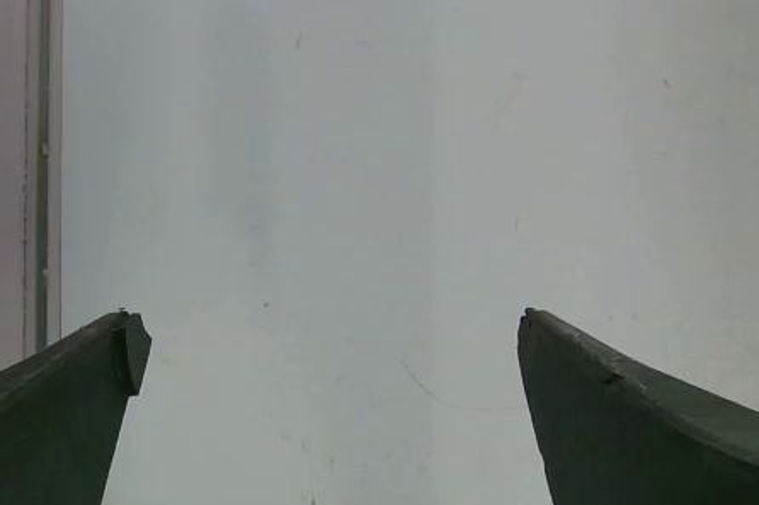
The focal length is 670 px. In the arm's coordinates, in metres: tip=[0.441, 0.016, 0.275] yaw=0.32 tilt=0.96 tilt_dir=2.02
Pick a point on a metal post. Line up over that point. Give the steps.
Metal post: pixel (38, 92)
Where the gripper would land: (408, 307)
Gap right in the image: about -0.258 m
Gap up in the image: about 0.150 m
Image right, in the arm's axes = (cos(yaw), sin(yaw)) = (cos(0.32), sin(0.32)) = (0.949, 0.315)
Image up, in the arm's axes = (-sin(yaw), cos(yaw)) = (-0.315, 0.949)
Move = gap right * image right + gap up * image up = -0.258 * (0.949, 0.315) + 0.150 * (-0.315, 0.949) = (-0.292, 0.061) m
New position = tip + move = (0.441, 0.016) + (-0.292, 0.061) = (0.149, 0.077) m
Length of the move = sqrt((-0.292)^2 + 0.061^2) = 0.298 m
Lined up before the move (within 0.02 m)? 0.298 >= 0.02, so no
